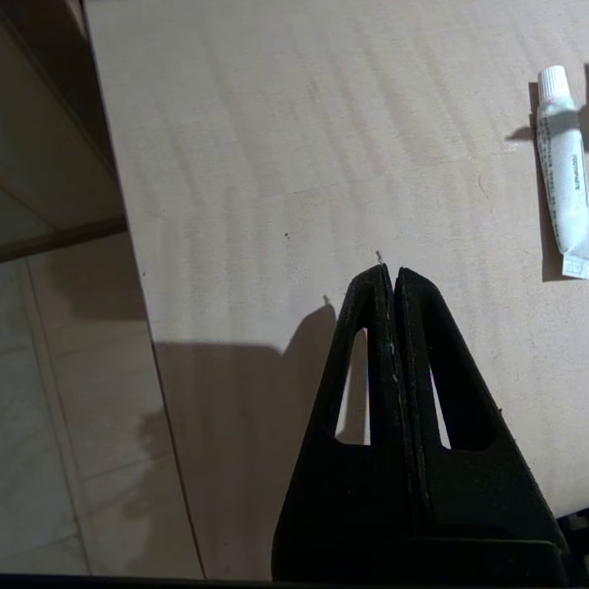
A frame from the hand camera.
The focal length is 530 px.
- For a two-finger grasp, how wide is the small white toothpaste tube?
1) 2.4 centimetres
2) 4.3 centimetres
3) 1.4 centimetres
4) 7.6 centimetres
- 3) 1.4 centimetres
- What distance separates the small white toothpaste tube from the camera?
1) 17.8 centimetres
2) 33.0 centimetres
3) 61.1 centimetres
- 1) 17.8 centimetres
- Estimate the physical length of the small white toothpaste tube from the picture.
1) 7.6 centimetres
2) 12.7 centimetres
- 1) 7.6 centimetres
